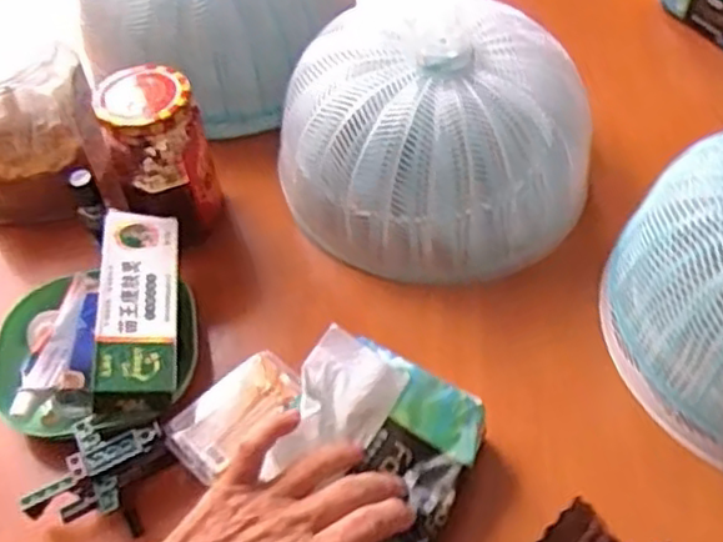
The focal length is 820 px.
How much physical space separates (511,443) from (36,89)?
417 mm

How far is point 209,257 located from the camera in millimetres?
640

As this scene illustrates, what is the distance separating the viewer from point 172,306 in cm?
53.7

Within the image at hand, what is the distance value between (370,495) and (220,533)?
79 mm

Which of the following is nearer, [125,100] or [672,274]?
[672,274]

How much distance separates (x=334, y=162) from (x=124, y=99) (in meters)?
0.149

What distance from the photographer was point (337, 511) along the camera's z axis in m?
0.423

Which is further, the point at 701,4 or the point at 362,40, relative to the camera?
the point at 701,4

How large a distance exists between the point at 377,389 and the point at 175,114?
234 millimetres

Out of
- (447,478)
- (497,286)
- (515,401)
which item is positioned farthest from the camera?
(497,286)

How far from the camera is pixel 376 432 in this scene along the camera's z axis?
1.605 ft

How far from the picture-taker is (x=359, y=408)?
0.486m

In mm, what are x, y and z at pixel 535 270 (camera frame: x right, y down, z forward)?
(131, 0, 608)

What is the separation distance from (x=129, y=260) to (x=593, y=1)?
64.5 cm

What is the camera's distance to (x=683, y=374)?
0.484 m

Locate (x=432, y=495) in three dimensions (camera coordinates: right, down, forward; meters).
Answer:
(0.041, 0.128, 0.468)

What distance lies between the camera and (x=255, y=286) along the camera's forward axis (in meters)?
0.655

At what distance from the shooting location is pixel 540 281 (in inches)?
23.75

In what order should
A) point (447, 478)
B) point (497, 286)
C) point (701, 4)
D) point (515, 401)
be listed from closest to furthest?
point (447, 478)
point (515, 401)
point (497, 286)
point (701, 4)

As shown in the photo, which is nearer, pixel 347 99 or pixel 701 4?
pixel 347 99

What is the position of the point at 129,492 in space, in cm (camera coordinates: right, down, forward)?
(-14.8, 14.2, 53.7)

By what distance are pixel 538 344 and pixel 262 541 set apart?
0.824ft

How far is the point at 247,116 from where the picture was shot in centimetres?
71.1
